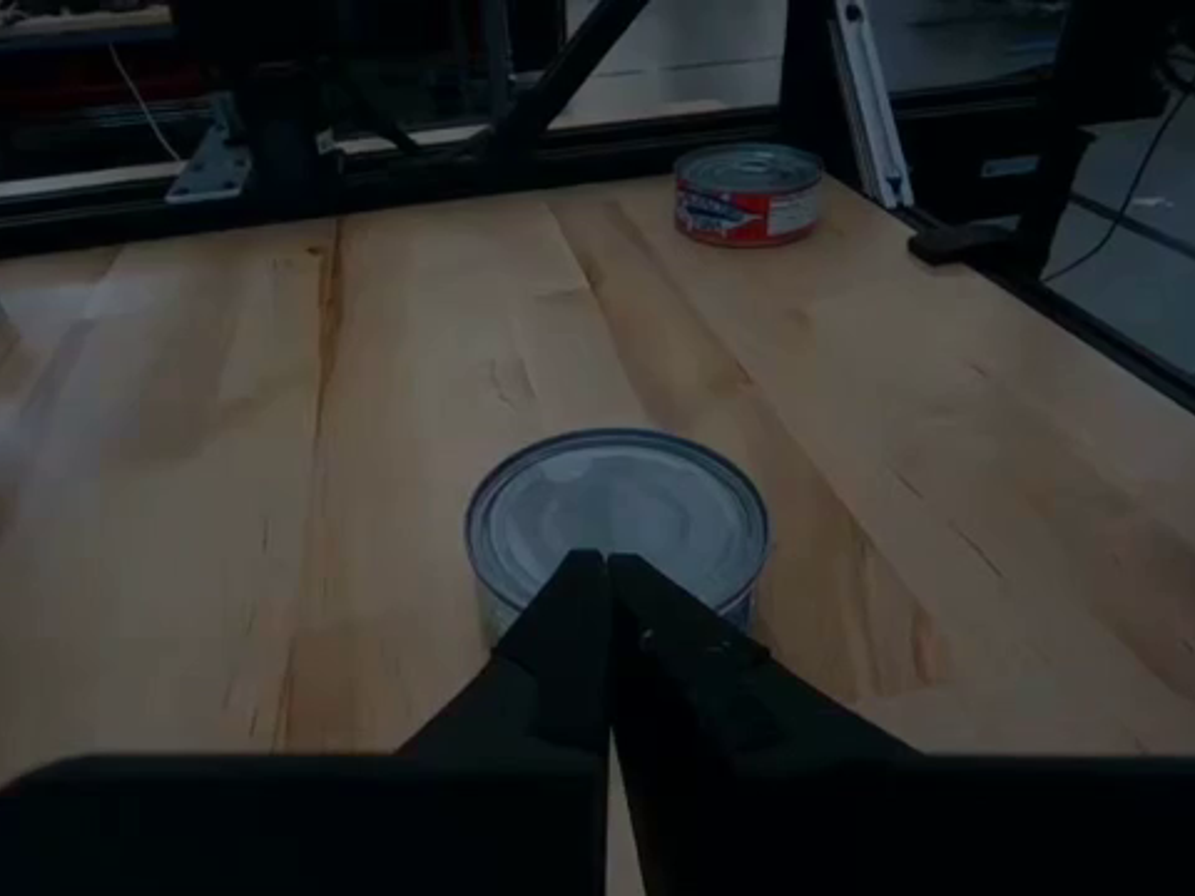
- the red-labelled tin at x=750, y=182 - width: 7.7 centimeters.
- the red-labelled tin at x=750, y=182 to the silver tin at x=606, y=489 dist: 28.3 centimeters.
